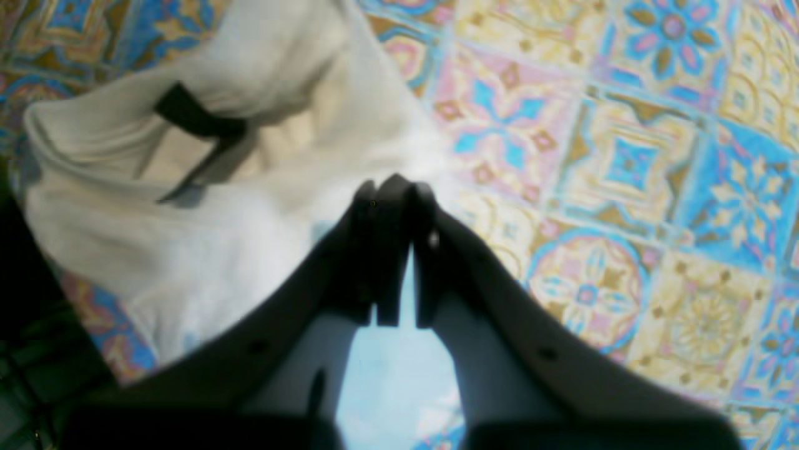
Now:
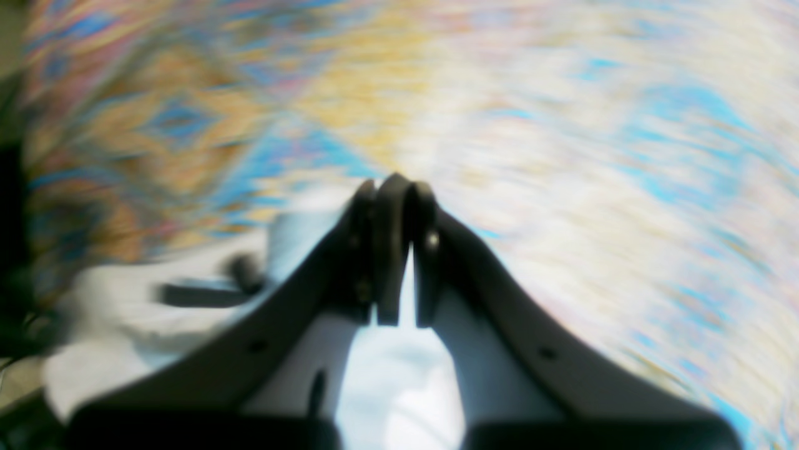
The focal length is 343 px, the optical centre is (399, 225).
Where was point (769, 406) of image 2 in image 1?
[773, 127]
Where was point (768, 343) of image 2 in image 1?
[755, 58]
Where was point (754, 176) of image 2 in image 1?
out of view
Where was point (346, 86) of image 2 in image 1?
out of view
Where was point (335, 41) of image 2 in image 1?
out of view
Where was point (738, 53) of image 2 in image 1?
out of view
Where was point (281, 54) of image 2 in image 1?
out of view
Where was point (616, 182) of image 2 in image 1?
out of view
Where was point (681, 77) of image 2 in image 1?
out of view
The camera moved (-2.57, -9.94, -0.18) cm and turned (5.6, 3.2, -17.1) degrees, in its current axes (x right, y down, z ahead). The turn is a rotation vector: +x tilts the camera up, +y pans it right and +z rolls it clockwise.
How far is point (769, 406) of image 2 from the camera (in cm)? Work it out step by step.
Match in image 1: (773, 127)
Lens distortion: too large to triangulate
Depth by eye ≈ 24.2 cm
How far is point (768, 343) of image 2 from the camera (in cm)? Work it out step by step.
Match in image 1: (755, 58)
Lens distortion: too large to triangulate
Depth by eye ≈ 23.9 cm
